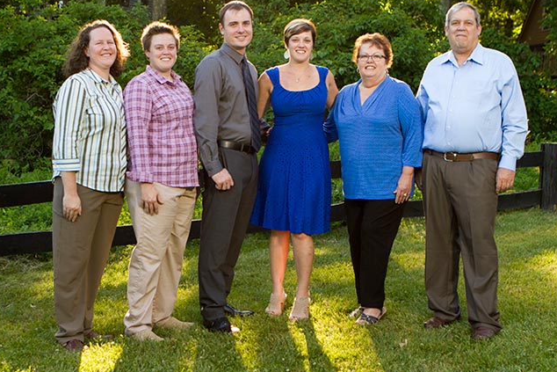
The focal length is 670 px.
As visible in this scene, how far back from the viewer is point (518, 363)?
12.8ft

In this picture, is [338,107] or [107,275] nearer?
[338,107]

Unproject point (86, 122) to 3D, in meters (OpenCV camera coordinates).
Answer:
(-1.15, -0.38, 4.03)

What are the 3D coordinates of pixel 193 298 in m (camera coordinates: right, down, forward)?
(-0.68, 0.91, 5.45)

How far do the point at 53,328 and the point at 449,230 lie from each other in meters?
2.79

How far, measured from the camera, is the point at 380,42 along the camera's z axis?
15.4 ft

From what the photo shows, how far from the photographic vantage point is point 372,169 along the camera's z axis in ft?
15.3

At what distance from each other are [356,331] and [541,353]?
3.87 feet

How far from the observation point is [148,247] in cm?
435

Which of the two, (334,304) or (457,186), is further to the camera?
(334,304)

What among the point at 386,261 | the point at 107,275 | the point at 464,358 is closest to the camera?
the point at 464,358

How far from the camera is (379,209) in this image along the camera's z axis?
15.4 ft

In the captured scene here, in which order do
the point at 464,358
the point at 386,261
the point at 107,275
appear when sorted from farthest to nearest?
the point at 107,275
the point at 386,261
the point at 464,358

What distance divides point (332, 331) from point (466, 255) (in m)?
1.04

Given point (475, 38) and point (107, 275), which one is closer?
point (475, 38)

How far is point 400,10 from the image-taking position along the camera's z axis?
12.9 metres

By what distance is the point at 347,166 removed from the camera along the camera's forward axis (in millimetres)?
4767

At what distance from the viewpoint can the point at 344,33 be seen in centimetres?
1222

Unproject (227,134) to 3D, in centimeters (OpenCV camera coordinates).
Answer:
(-35, -35, 457)

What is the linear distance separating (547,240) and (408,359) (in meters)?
3.87

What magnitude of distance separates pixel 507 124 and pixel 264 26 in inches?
366

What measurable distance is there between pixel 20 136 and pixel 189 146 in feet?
23.9

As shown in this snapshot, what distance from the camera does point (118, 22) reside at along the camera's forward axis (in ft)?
41.7
